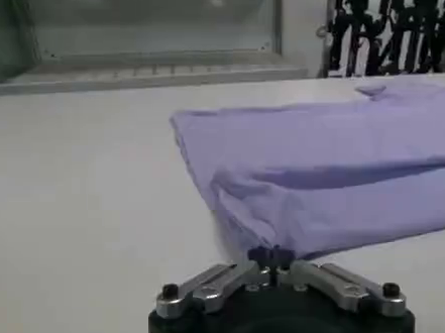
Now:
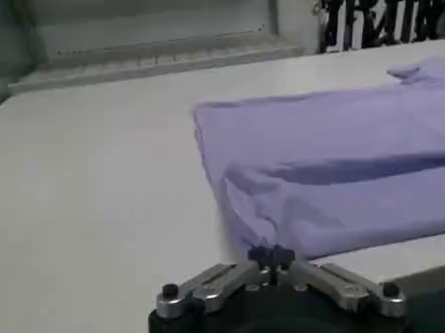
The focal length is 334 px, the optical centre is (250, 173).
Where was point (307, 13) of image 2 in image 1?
[312, 35]
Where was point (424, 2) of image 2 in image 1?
[429, 34]
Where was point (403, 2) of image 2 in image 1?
[408, 32]
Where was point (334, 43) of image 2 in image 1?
[337, 68]
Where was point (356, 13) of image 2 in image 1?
[362, 40]
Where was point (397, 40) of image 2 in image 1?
[400, 70]
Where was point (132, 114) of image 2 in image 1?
[116, 128]
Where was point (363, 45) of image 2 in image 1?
[367, 72]
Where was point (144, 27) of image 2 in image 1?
[145, 37]
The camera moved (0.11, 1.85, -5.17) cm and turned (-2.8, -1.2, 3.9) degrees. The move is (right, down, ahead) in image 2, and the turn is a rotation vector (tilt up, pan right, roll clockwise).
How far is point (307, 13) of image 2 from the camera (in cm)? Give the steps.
Match in image 1: (312, 35)
Lens distortion: small
Without the rotation = (312, 35) rotated by (2.8, 1.2, -3.9) degrees = (310, 11)
Parallax in x = 310 - 307 = 3 px, too small to triangulate
Depth: about 141.5 cm
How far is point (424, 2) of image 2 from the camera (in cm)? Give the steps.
Match in image 1: (429, 34)
Lens distortion: small
Without the rotation = (429, 34) rotated by (2.8, 1.2, -3.9) degrees = (432, 0)
Parallax in x = 432 - 424 = 8 px, too small to triangulate
Depth: about 135.3 cm
